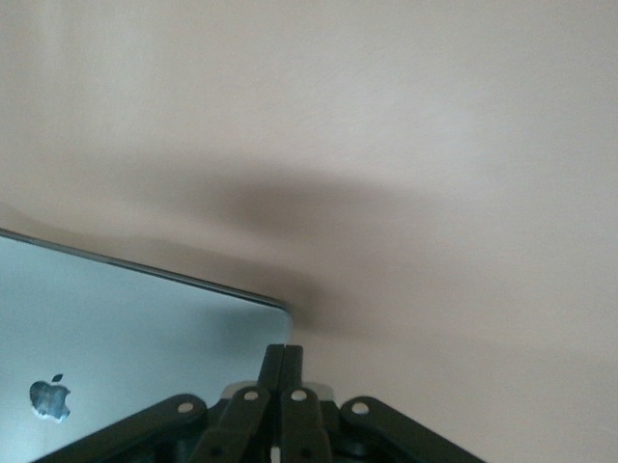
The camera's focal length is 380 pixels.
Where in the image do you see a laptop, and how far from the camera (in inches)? (126, 347), 9.5 inches
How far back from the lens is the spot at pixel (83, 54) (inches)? 8.5 inches
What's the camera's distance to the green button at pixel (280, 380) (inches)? not in frame
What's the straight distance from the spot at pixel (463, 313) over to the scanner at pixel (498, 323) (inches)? not in the image
